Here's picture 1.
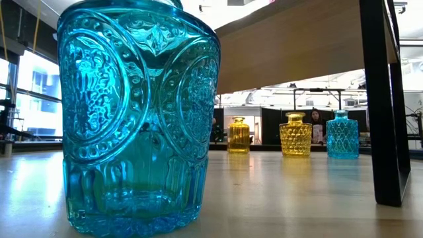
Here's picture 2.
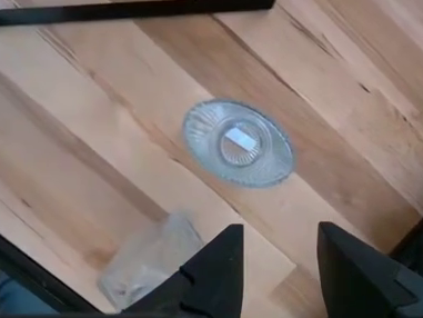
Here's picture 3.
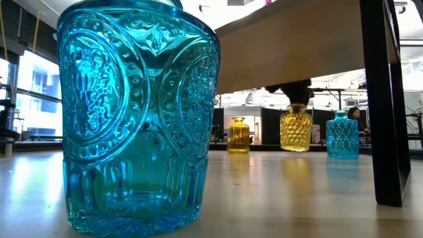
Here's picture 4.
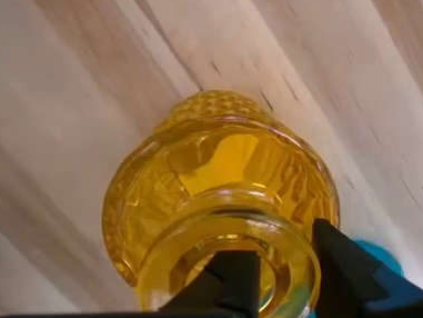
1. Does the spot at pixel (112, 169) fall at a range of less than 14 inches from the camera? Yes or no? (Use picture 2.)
yes
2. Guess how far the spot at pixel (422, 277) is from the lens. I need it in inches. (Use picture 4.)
~7.8 inches
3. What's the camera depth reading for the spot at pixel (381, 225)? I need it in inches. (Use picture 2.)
~10.8 inches
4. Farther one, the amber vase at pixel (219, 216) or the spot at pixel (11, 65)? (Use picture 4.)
the spot at pixel (11, 65)
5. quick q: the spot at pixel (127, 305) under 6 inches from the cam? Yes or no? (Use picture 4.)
no
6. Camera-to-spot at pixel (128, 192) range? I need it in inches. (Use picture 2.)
~11.0 inches
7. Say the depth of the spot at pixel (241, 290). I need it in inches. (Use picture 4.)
~2.5 inches
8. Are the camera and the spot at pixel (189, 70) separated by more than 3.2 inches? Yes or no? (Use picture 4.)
yes
